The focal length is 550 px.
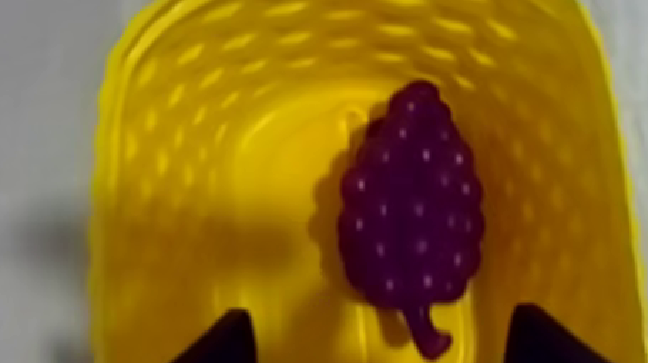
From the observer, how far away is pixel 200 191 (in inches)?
10.66

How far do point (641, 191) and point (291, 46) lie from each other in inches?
8.32

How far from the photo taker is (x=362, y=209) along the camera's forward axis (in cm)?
24.2

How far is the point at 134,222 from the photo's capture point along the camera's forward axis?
0.682 ft

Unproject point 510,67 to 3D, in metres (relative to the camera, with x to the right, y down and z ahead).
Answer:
(0.086, -0.054, 0.243)

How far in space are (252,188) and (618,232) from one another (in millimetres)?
187

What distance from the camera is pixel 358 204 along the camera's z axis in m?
0.243

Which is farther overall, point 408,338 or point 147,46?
point 408,338

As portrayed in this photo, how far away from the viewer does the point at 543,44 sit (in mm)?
216

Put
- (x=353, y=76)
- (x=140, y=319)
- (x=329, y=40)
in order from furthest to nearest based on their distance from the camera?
(x=353, y=76) → (x=329, y=40) → (x=140, y=319)

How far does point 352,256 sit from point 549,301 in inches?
3.51

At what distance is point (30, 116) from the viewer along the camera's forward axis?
1.067 feet

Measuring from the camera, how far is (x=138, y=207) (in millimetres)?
214

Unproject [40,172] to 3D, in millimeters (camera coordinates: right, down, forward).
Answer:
(-179, -8, 314)

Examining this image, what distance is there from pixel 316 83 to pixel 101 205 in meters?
0.152

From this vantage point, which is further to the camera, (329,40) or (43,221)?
(43,221)

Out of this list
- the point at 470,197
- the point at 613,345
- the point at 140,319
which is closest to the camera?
the point at 613,345

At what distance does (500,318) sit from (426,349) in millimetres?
49

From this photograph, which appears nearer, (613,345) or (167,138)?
(613,345)

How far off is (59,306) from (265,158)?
0.151 metres

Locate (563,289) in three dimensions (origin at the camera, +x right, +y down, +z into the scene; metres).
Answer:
(0.100, 0.045, 0.212)

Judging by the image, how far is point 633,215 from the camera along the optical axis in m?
0.168

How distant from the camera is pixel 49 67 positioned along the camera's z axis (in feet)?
1.092
